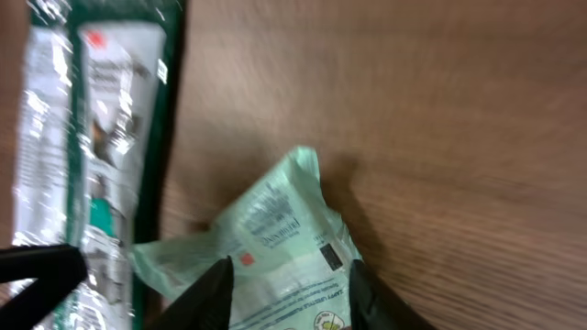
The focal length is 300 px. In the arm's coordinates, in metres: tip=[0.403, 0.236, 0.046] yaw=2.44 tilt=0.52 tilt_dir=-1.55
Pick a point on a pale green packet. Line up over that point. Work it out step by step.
Pale green packet: at (280, 233)
Spot straight below the gripper: (315, 246)
Gap right in the picture ~ -0.015 m
Gap up in the picture ~ 0.004 m
Picture right, in the arm's axes = (cos(yaw), sin(yaw)) = (cos(2.44), sin(2.44)) = (-0.764, 0.645)
Picture up, in the arm's axes = (-sin(yaw), cos(yaw)) = (-0.645, -0.764)
Move = gap right * picture right + gap up * picture up = -0.015 * (-0.764, 0.645) + 0.004 * (-0.645, -0.764) = (0.009, -0.013) m
New position = tip + move = (0.403, 0.236) + (0.009, -0.013) = (0.412, 0.223) m
Length of the move = sqrt(0.009**2 + (-0.013)**2) = 0.016 m
Already lined up (within 0.02 m)? 0.016 < 0.02, so yes
